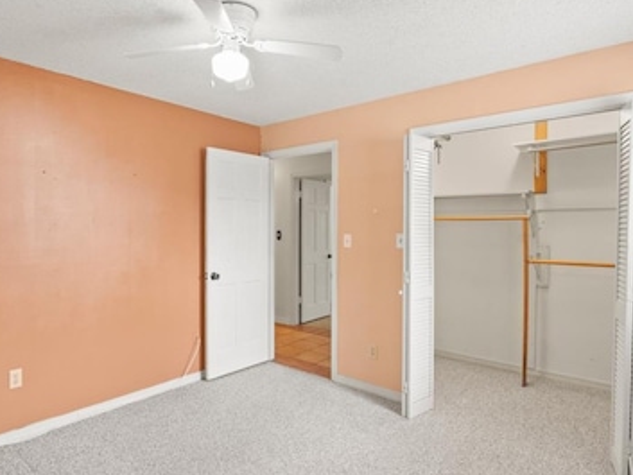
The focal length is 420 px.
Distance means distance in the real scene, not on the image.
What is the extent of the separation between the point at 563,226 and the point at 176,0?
12.0 ft

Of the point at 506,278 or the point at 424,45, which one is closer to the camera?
the point at 424,45

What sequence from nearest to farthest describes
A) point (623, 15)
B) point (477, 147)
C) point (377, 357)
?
point (623, 15), point (377, 357), point (477, 147)

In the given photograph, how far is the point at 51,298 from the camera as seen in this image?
2676 mm

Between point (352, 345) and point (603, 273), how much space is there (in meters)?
2.16

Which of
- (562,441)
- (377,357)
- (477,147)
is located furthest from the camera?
(477,147)

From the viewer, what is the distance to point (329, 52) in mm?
2017

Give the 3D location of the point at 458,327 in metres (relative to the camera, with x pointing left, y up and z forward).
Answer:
(-1.39, -0.90, 4.57)

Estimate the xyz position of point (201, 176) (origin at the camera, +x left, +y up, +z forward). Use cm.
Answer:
(108, 57, 373)

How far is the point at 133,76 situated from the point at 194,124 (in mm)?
876

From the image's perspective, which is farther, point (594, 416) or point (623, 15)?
point (594, 416)

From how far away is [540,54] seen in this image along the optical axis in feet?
9.04

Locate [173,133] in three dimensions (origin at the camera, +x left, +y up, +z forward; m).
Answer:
(1.26, 0.91, 3.47)

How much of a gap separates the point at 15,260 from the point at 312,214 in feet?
13.9

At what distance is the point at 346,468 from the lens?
2.45 metres

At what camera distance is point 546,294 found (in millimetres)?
4123

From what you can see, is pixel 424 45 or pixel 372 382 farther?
pixel 372 382

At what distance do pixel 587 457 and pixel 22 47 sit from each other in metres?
4.11

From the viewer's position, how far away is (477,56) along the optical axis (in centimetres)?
274

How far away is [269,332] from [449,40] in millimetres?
3055

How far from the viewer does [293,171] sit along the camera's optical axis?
19.6 ft

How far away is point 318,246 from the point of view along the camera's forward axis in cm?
640

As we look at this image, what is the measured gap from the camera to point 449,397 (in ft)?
11.7
